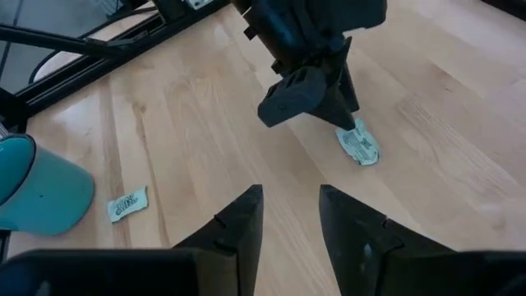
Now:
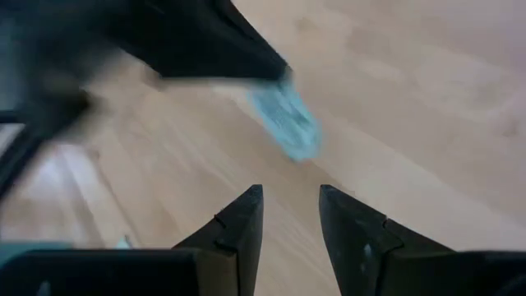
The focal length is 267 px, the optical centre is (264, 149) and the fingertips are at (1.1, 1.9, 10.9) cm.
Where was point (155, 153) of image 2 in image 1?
[198, 127]
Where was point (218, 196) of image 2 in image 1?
[240, 180]
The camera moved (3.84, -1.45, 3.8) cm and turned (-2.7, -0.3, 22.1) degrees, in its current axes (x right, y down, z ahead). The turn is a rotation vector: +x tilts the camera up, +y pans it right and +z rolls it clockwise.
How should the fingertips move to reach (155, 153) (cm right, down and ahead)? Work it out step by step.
In image 1: (198, 127)
Lens distortion: small
Without the rotation = (198, 127) rotated by (2.7, 0.3, -22.1) degrees = (193, 141)
Parallax in x = 193 - 155 = 38 px
Pixels from centre = 193 - 264 = -71 px
Depth = (focal length * move right - pixels from centre * move ahead) / parallax = (267 * 3.84 - (-71) * 3.8) / 38 = (1025.28 - (-269.8)) / 38 = 1295.08 / 38 = 34.1 cm
Right of the camera = (x - centre x) * depth / focal length = (155 - 264) * 34.1 / 267 = -13.9 cm
Down from the camera = (y - centre y) * depth / focal length = (153 - 149) * 34.1 / 267 = 0.5 cm
Offset = (right, down, depth) - fingertips = (-13.9, 0.5, 34.1) - (1.1, 1.9, 10.9) = (-15.0, -1.4, 23.2) cm
Between the fingers? no
